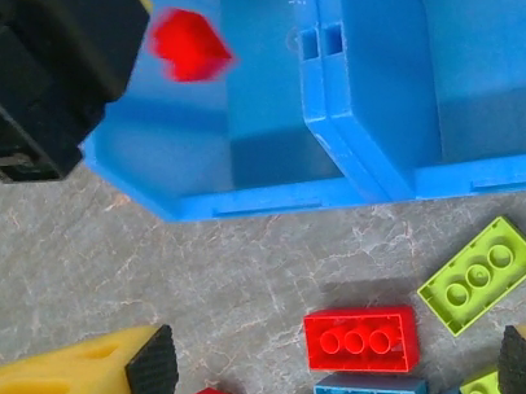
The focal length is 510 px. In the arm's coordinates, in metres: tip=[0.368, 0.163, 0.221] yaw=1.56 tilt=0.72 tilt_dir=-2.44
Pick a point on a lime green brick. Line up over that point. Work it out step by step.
Lime green brick: pixel (481, 274)
Spot straight below the gripper: (522, 246)
Error right in the picture ≈ -0.022 m
Error up in the picture ≈ -0.016 m
Picture right, in the arm's axes = (cos(yaw), sin(yaw)) = (cos(1.56), sin(1.56)) = (0.011, 1.000)
Picture up, in the arm's axes = (-sin(yaw), cos(yaw)) = (-1.000, 0.011)
Move = error right × picture right + error up × picture up = -0.022 × (0.011, 1.000) + (-0.016) × (-1.000, 0.011) = (0.016, -0.022) m
Goal = tip + move = (0.368, 0.163) + (0.016, -0.022) = (0.384, 0.141) m
Distance to move = √(0.016² + (-0.022)²) = 0.027 m
Lined up already (within 0.02 m)? 0.027 ≥ 0.02, so no
